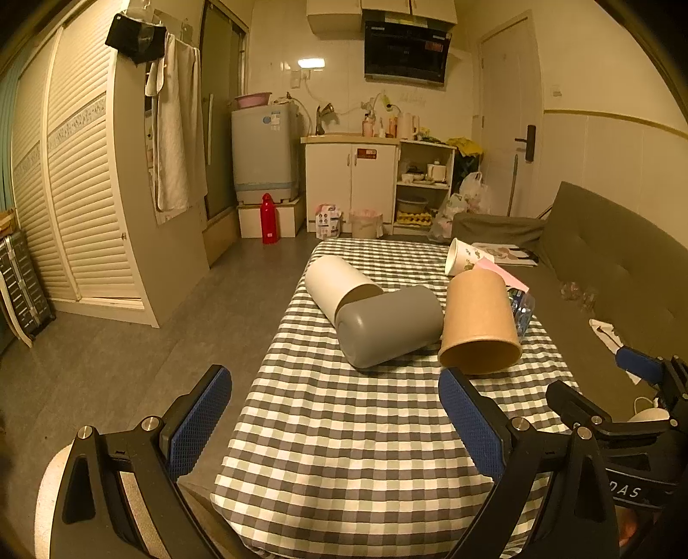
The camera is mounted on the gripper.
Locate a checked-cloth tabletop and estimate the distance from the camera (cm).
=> (x=344, y=452), 19.1 cm
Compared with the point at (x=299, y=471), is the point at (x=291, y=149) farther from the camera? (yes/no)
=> yes
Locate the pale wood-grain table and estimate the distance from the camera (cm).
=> not in this picture
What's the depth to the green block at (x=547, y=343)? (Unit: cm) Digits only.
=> not found
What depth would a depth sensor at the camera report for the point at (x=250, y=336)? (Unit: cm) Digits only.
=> 107.5
